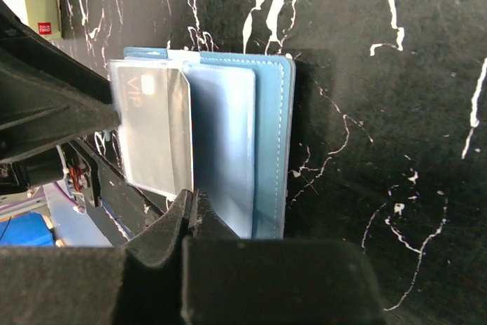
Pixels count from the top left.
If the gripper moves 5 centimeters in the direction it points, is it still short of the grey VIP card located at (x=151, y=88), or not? yes
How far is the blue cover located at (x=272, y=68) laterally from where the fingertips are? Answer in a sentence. It's 3.6 centimeters to the right.
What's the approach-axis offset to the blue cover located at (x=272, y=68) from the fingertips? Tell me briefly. 3.0 centimeters along the approach axis.
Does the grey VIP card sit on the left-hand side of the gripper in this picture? yes
